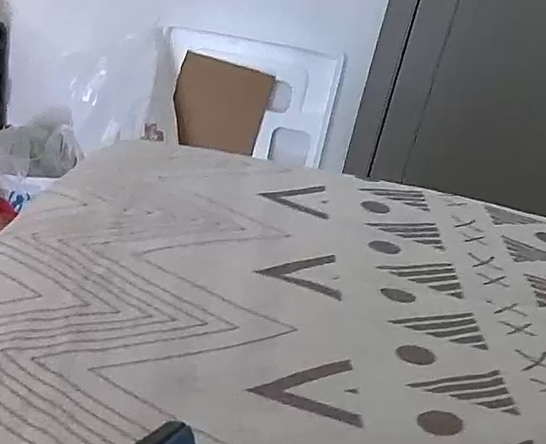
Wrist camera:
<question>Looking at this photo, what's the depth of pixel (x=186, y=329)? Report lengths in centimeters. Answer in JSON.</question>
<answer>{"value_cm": 26.3}</answer>
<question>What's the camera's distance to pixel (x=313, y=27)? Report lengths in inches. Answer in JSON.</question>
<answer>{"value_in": 59.9}</answer>
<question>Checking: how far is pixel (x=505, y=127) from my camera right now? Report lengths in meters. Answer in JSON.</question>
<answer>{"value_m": 1.572}</answer>
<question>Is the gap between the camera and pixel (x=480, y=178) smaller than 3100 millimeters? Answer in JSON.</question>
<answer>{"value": true}</answer>
